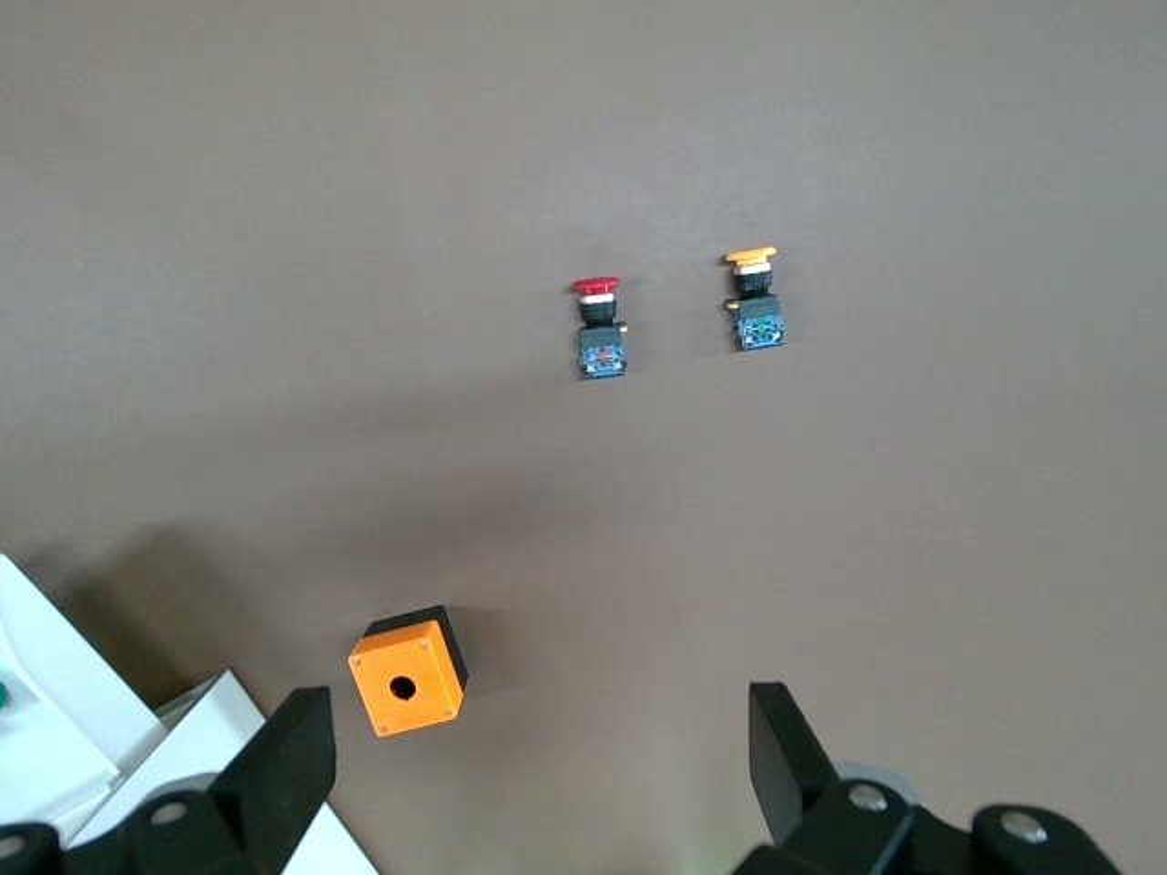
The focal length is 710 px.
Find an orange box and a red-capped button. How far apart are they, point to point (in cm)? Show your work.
Orange box: pixel (407, 664), depth ≈ 57.9 cm
Red-capped button: pixel (602, 283), depth ≈ 55.1 cm
Offset in the image plane ≈ 34.6 cm
Depth offset = 57.9 - 55.1 = 2.8 cm
Total distance = sqrt(offset in the image plane^2 + depth offset^2) = sqrt(34.6^2 + 2.8^2) = 34.7 cm
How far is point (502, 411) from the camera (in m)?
0.60
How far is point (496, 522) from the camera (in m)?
0.62
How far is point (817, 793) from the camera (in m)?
0.11
